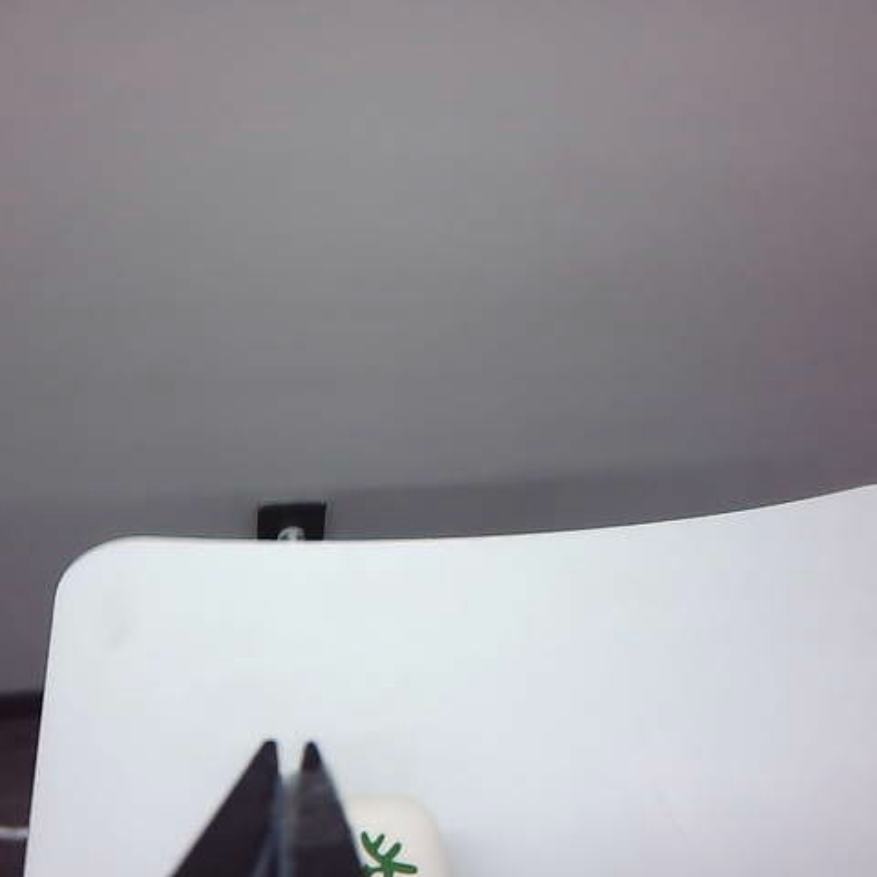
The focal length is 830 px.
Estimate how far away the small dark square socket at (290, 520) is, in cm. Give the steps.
Actual size ≈ 8.9 cm
Endpoints: (256, 520), (326, 520)
Size in the image = 326 - 256 = 70 px
Distance from the camera = focal length * actual size / size in the image = 830 * 8.9 / 70 = 105.5 cm
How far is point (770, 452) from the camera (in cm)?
113.0
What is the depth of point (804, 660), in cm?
56.3
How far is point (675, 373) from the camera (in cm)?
101.6
